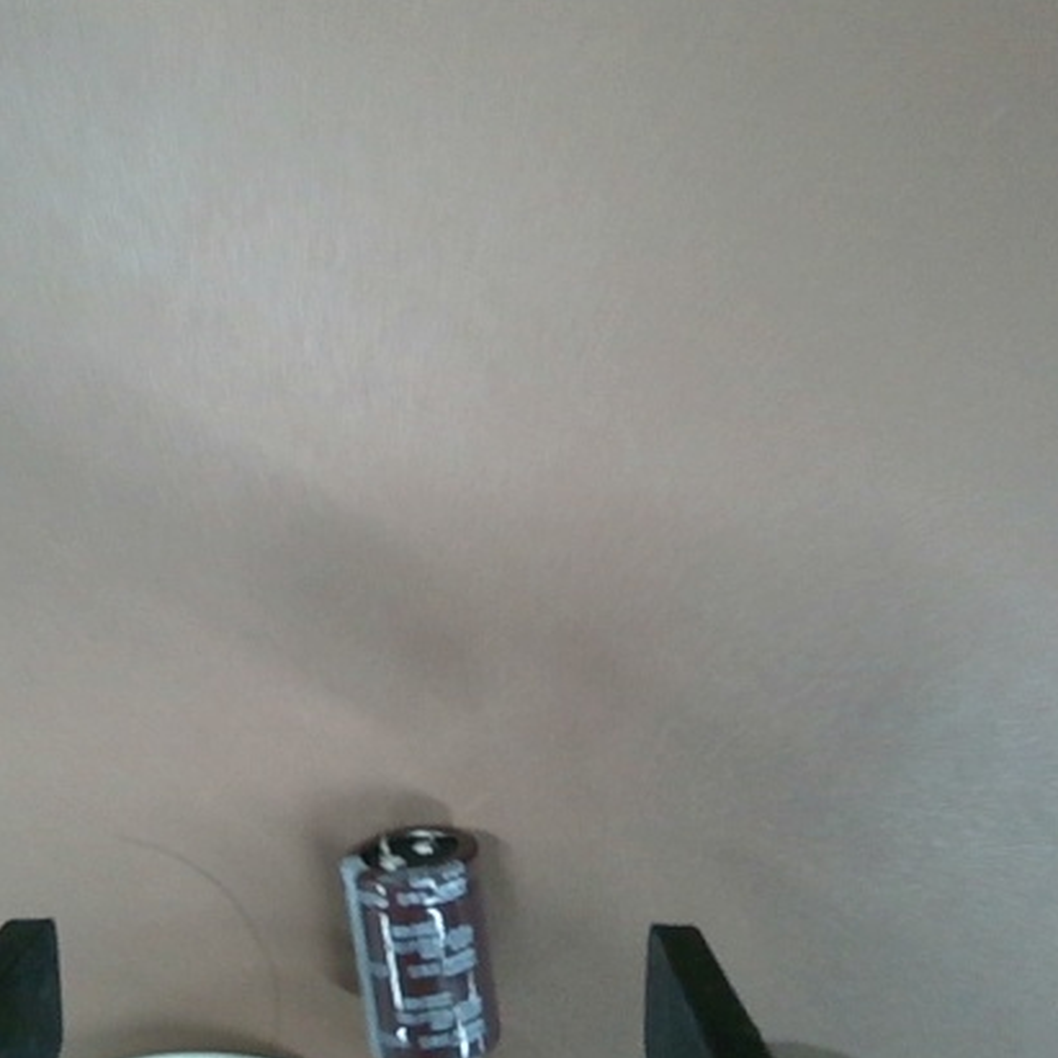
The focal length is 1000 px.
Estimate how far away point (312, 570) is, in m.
0.225
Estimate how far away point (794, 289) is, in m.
0.209
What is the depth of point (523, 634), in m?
0.223
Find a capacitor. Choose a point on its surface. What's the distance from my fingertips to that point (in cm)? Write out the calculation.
Where the fingertips would meet: at (352, 977), depth ≈ 16.4 cm
Capacitor: at (420, 951), depth ≈ 20.7 cm
Forward = object depth − fingertip depth = 20.7 − 16.4 = 4.3 cm
Right of the fingertips ≈ 1.2 cm
Down from the fingertips ≈ 1.1 cm
Distance = √(forward² + right² + down²) = √(4.3² + 1.2² + 1.1²) = 4.6 cm
